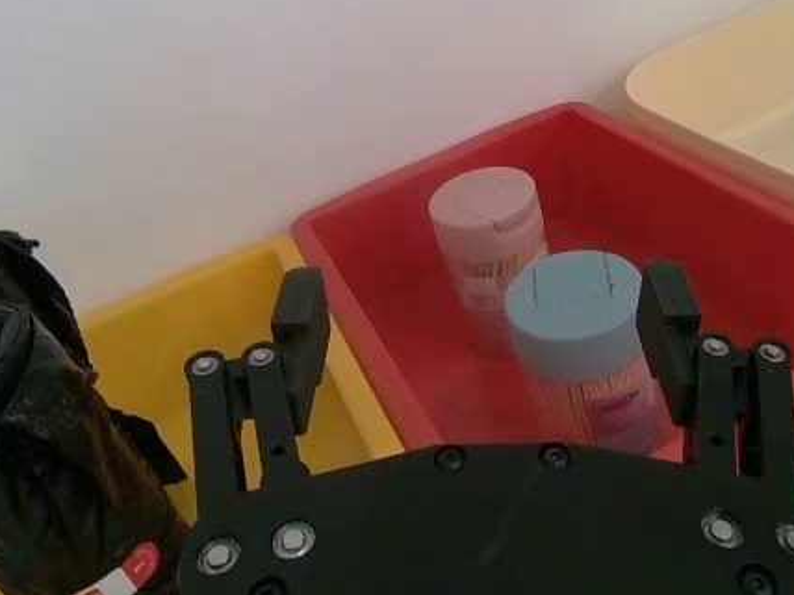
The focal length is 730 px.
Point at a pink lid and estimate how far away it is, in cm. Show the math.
Pixel: (486, 214)
Opposite edges: (436, 229), (537, 198)
Span in the image = √((537 − 436)² + (229 − 198)²) = 106 px
Physical span ≈ 4.8 cm
Depth = focal length × physical span ÷ span in the image = 730 × 4.8 ÷ 106 = 33.1 cm
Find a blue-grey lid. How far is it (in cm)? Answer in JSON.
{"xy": [572, 303], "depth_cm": 25.8}
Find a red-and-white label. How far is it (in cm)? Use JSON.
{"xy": [115, 586], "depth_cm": 19.1}
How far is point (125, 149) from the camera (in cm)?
33.8
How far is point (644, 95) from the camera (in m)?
0.44
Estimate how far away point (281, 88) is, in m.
0.36
